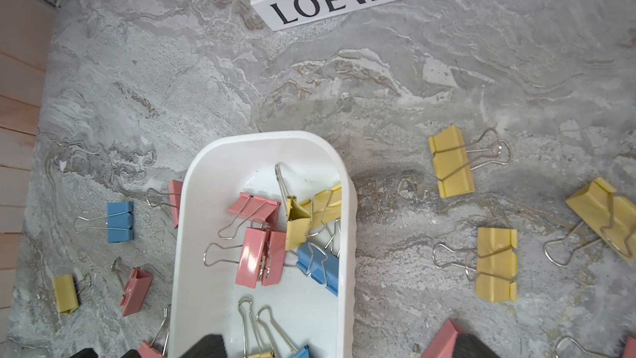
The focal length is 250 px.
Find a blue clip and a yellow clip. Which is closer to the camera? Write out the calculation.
Blue clip: pixel (324, 271), depth ≈ 22.9 cm
Yellow clip: pixel (66, 296), depth ≈ 36.6 cm
Compare the depths: 22.9 < 36.6
Closer: blue clip
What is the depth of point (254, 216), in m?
0.254
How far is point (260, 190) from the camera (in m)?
0.280
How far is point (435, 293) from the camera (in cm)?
21.5
